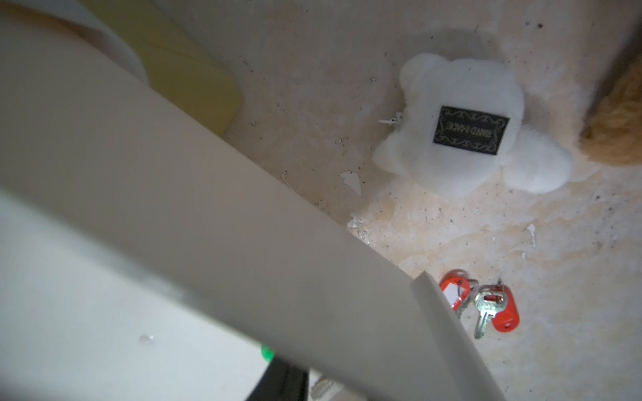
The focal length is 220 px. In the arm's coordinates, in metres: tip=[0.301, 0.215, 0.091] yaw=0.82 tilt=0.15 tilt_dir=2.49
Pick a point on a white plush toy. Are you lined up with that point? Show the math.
White plush toy: at (434, 167)
Spot straight below the gripper: (333, 231)
Error right in the picture ≈ 0.053 m
Error up in the picture ≈ 0.055 m
Picture right, in the arm's axes = (cos(yaw), sin(yaw)) = (cos(0.82), sin(0.82)) = (0.682, 0.731)
Picture up, in the arm's axes = (-sin(yaw), cos(yaw)) = (-0.731, 0.682)
Move = error right · picture right + error up · picture up = 0.053 · (0.682, 0.731) + 0.055 · (-0.731, 0.682) = (-0.004, 0.076) m
Goal = tip + move = (0.301, 0.215) + (-0.004, 0.076) = (0.297, 0.291) m
Distance to move = √((-0.004)² + 0.076²) = 0.076 m
Lined up (within 0.02 m)? 0.076 ≥ 0.02, so no
